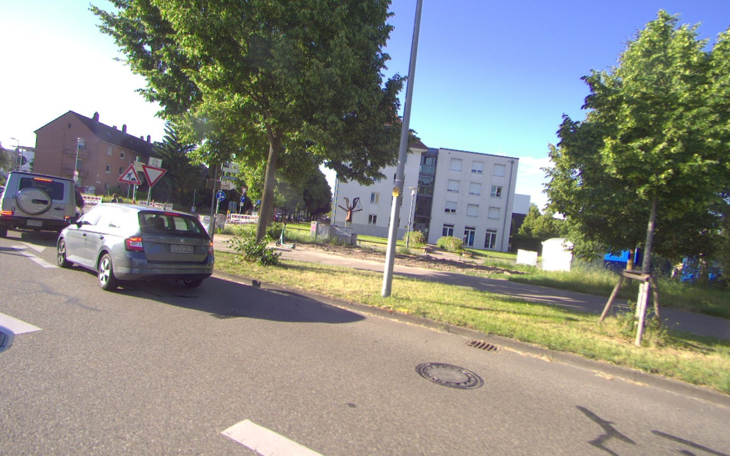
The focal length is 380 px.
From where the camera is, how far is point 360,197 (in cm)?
4824

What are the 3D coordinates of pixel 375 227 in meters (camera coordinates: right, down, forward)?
(1.13, -1.30, 48.47)

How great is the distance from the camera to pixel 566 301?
36.6ft

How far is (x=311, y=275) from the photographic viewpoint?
1027 cm

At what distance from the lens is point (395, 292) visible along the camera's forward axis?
915 centimetres

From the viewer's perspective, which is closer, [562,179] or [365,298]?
[365,298]

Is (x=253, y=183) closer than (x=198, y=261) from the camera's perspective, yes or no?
No

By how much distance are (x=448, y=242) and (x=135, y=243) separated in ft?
119

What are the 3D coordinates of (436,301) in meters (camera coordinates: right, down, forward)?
(1.55, 1.36, 8.38)

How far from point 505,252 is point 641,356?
4353cm

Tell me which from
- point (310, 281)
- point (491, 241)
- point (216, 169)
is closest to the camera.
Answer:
point (310, 281)

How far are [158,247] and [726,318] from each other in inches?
587

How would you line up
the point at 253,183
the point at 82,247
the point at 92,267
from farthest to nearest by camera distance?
the point at 253,183 → the point at 82,247 → the point at 92,267

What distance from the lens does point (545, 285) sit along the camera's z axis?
45.4 ft

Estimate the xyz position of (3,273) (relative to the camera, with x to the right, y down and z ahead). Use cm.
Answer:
(-624, 59, 645)

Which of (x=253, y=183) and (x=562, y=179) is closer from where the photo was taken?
(x=562, y=179)

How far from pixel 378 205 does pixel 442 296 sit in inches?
1555

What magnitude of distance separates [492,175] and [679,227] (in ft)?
123

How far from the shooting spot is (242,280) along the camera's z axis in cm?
872

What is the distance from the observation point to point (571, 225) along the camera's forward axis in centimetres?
1673

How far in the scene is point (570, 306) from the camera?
10202 mm

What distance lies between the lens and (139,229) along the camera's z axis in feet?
19.6

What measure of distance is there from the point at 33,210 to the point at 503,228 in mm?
47209
